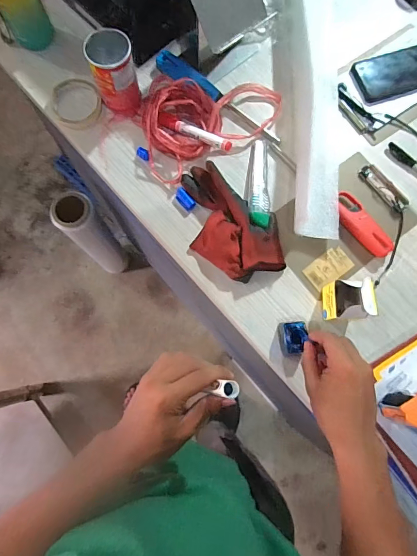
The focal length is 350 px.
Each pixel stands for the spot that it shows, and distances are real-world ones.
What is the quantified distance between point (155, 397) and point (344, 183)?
0.465 meters

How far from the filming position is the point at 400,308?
1.835ft

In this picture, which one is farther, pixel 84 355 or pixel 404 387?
pixel 84 355

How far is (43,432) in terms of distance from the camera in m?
1.255

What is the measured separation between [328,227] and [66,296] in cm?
119.9

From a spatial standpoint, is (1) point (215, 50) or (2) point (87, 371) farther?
(2) point (87, 371)

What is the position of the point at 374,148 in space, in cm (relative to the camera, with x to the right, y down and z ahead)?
(28.7, -22.5, 61.4)

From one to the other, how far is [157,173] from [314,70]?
0.329m

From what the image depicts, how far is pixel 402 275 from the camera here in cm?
56.9

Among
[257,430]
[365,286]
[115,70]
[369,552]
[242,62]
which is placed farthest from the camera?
[257,430]

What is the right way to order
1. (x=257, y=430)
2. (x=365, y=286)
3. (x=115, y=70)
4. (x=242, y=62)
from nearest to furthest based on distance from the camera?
1. (x=365, y=286)
2. (x=115, y=70)
3. (x=242, y=62)
4. (x=257, y=430)

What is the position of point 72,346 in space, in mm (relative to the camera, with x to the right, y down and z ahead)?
(-540, 273, 1409)

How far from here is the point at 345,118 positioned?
2.021 ft

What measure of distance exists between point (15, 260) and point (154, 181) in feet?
3.763

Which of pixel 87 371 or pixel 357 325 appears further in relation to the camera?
pixel 87 371

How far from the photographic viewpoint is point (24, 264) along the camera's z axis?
148.0 centimetres

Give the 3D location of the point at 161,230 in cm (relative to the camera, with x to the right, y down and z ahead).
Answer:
(-7.6, -7.6, 57.0)

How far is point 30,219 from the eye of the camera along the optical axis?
1.524 metres

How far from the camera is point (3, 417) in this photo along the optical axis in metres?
1.203

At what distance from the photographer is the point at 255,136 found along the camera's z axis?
608 millimetres

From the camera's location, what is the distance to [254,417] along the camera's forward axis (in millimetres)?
1359

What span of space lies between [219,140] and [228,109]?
0.090 meters

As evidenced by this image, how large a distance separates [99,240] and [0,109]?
873mm
